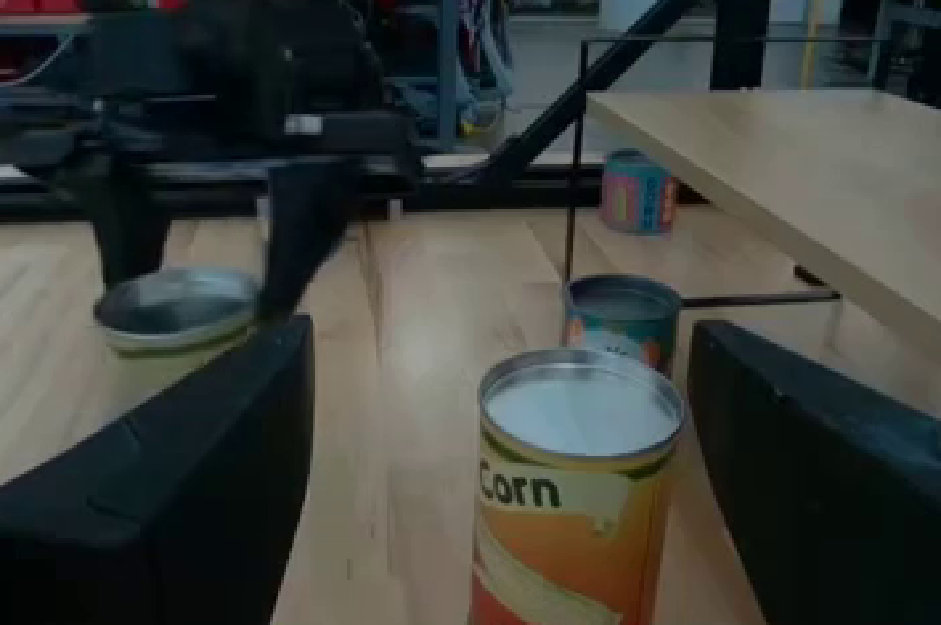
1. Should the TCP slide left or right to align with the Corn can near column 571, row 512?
right
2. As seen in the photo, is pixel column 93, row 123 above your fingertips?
yes
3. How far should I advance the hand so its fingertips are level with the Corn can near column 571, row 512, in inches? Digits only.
4.9
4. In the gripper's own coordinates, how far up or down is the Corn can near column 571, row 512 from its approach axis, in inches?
down 4.8
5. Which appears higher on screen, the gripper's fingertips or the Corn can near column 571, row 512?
the gripper's fingertips
